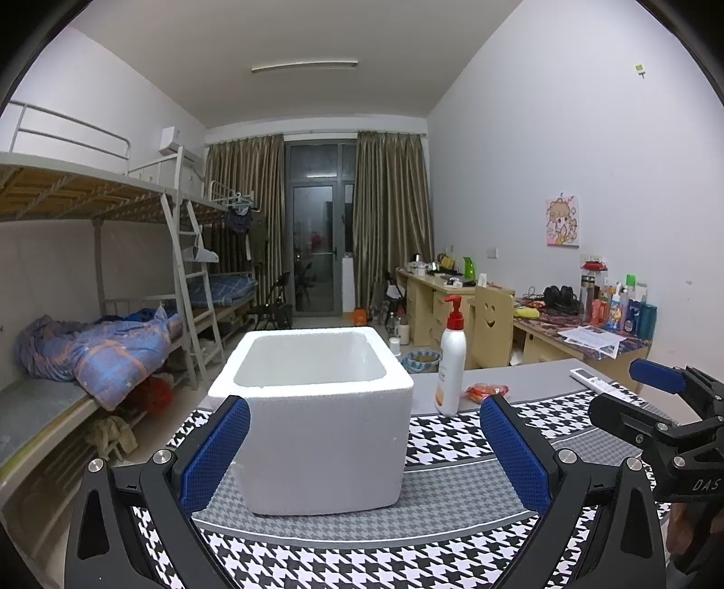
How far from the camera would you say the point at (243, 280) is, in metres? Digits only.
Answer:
3.38
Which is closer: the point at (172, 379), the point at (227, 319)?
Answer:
point at (172, 379)
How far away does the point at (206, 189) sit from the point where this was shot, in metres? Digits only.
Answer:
3.38
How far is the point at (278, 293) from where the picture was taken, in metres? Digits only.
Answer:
3.42
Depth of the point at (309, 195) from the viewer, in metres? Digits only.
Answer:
3.74
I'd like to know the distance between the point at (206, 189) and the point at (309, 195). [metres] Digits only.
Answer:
1.62
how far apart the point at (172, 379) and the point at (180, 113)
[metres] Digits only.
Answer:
3.35
